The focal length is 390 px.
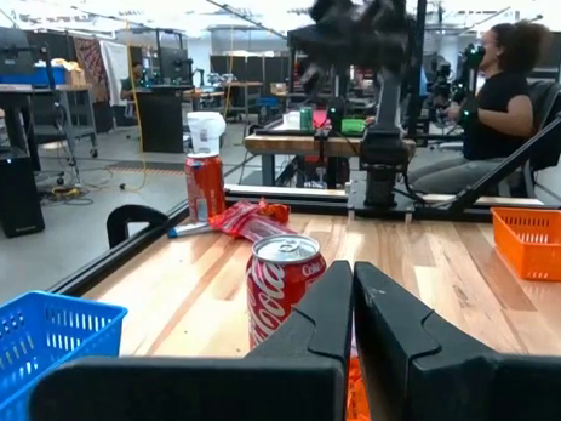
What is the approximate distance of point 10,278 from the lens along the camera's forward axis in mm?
2493

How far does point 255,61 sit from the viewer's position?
5187 millimetres

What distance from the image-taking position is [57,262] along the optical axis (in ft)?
8.798

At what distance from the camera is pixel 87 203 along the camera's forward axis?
12.715 feet

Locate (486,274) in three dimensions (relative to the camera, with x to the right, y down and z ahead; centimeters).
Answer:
(28.5, 8.9, 51.6)

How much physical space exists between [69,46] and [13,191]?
2907 millimetres

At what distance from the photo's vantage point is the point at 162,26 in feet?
16.334

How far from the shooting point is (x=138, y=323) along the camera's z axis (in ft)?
1.441

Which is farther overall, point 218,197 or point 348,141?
point 348,141

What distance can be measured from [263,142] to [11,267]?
1.917m

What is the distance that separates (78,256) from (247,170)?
8.040 ft

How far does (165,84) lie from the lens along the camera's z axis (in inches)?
209.95

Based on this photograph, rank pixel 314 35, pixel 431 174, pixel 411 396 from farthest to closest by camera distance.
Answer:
1. pixel 431 174
2. pixel 314 35
3. pixel 411 396

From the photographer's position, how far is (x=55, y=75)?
471.3 cm

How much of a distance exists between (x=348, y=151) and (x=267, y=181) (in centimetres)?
42.3

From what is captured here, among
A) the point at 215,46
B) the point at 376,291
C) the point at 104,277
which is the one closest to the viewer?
the point at 376,291

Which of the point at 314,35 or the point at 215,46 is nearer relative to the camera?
the point at 314,35

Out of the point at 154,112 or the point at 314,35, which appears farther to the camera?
the point at 154,112

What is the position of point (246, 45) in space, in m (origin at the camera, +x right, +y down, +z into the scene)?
(-0.425, -2.120, 5.117)

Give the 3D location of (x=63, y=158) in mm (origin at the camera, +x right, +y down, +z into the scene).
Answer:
(-2749, -664, 5273)

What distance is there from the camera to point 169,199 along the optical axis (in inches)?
153.50

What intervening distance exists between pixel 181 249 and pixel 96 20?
5383 millimetres

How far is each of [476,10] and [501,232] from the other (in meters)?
4.750
